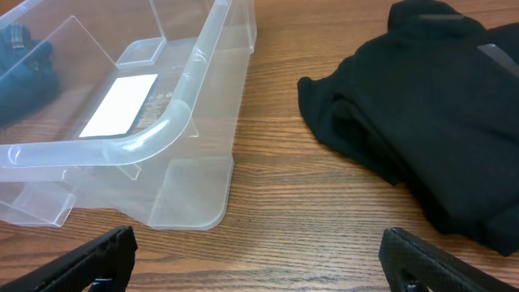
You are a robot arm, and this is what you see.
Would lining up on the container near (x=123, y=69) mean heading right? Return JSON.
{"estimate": false}
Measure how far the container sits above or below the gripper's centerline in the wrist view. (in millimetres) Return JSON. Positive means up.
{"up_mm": 5}
